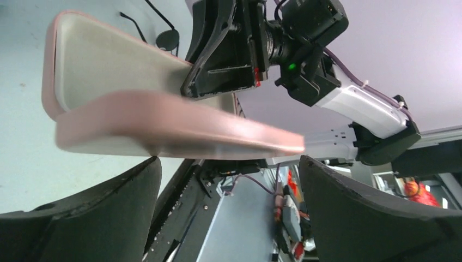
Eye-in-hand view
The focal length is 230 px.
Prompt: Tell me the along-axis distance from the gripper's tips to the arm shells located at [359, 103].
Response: 18.9 cm.

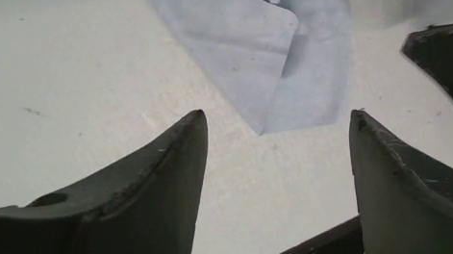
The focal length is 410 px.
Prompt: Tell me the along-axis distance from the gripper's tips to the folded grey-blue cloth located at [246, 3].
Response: 8.5 cm.

